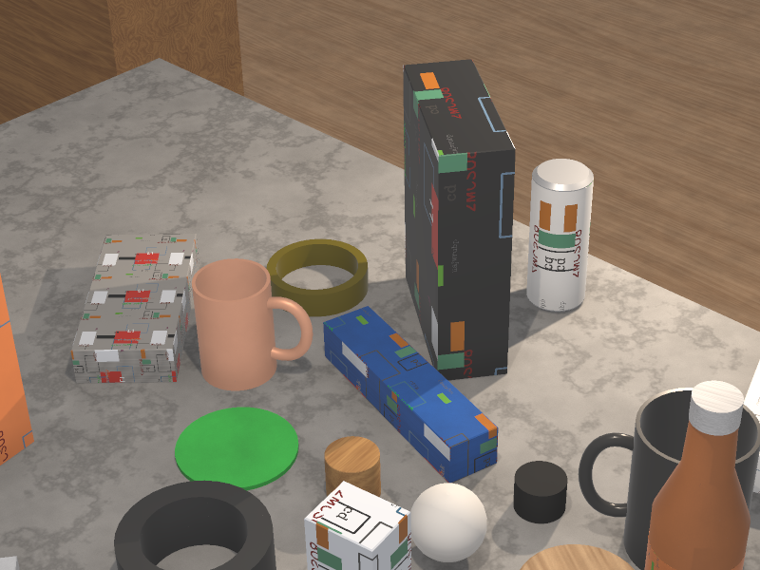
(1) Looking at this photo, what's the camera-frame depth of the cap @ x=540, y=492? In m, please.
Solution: 1.078 meters
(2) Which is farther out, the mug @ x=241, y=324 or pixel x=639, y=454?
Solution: The mug @ x=241, y=324
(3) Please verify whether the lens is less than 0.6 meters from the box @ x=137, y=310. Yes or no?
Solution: No
